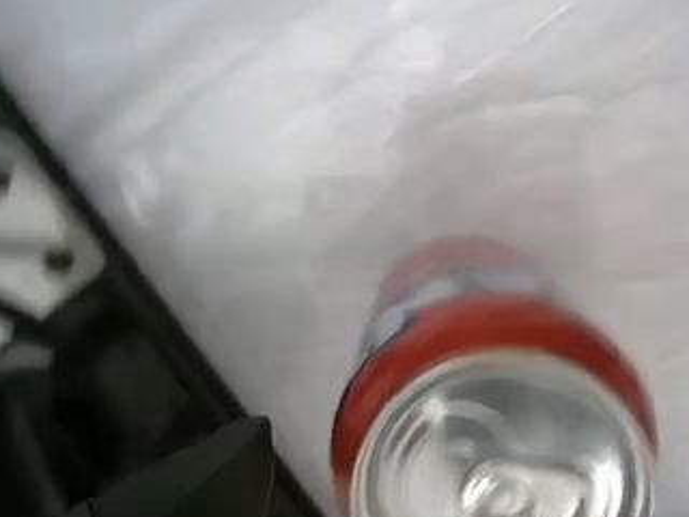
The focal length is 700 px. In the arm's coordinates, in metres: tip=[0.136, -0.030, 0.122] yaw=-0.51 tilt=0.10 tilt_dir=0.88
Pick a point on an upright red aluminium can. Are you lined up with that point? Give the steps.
Upright red aluminium can: at (491, 457)
Going straight down, the gripper lands at: (478, 422)
Gap right in the picture ≈ 0.002 m
Gap up in the picture ≈ -0.006 m
Picture right, in the arm's axes = (cos(yaw), sin(yaw)) = (cos(-0.51), sin(-0.51)) = (0.873, -0.488)
Picture up, in the arm's axes = (-sin(yaw), cos(yaw)) = (0.488, 0.873)
Move = gap right × picture right + gap up × picture up = 0.002 × (0.873, -0.488) + (-0.006) × (0.488, 0.873) = (-0.001, -0.006) m
New position = tip + move = (0.136, -0.030) + (-0.001, -0.006) = (0.135, -0.036) m
Distance to move = √((-0.001)² + (-0.006)²) = 0.006 m
Lined up (within 0.02 m)? 0.006 < 0.02, so yes
